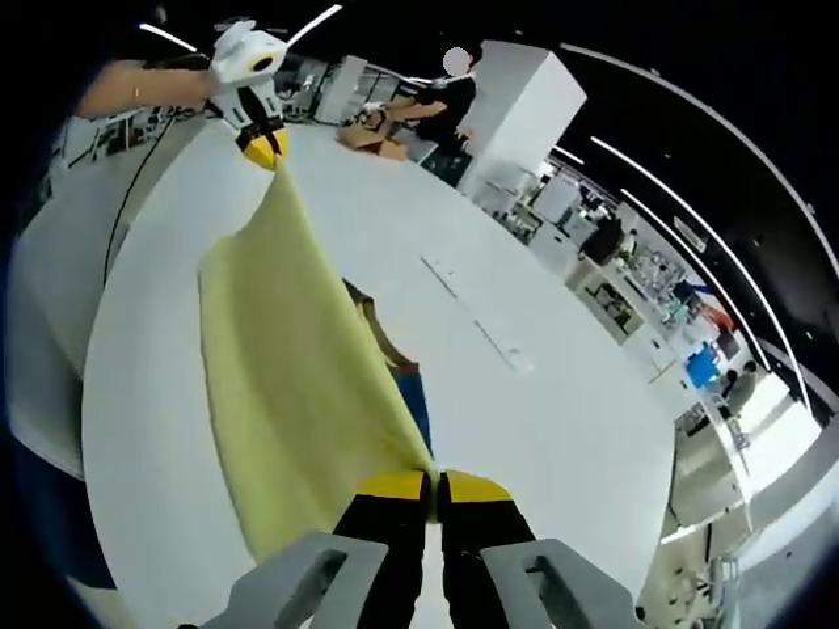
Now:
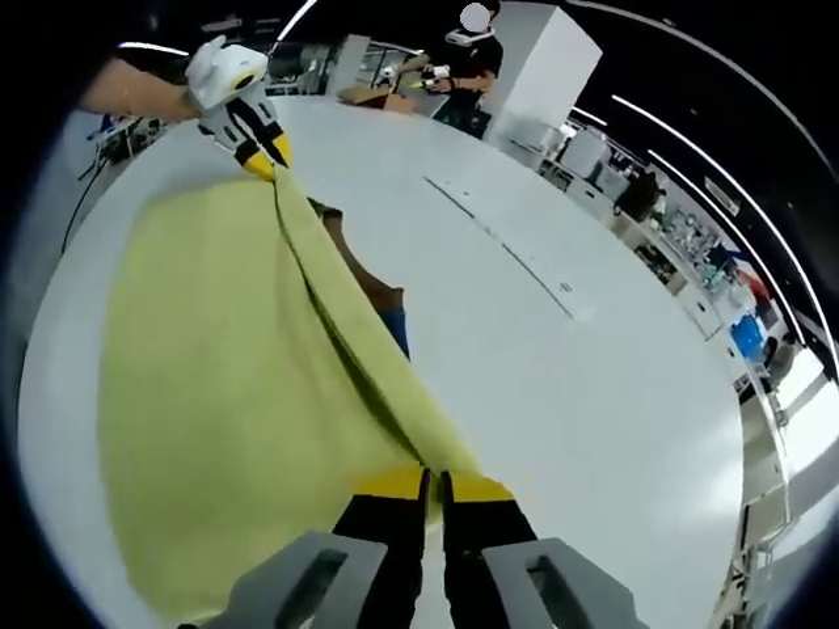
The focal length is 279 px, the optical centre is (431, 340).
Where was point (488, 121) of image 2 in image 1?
[469, 162]
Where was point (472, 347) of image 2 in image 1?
[455, 394]
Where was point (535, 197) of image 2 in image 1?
[503, 263]
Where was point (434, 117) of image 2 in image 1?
[422, 164]
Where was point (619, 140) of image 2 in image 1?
[594, 179]
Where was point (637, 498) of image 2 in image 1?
[554, 483]
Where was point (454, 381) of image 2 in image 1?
[447, 412]
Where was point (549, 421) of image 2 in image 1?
[497, 434]
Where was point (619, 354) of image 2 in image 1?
[549, 396]
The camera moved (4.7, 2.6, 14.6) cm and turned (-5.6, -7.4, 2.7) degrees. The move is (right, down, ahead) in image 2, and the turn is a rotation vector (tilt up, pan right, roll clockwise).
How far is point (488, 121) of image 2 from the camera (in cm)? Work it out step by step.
Match in image 1: (469, 162)
Lens distortion: too large to triangulate
Depth by eye ≈ 198.4 cm
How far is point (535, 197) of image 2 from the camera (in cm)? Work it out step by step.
Match in image 1: (503, 263)
Lens distortion: too large to triangulate
Depth by eye ≈ 52.0 cm
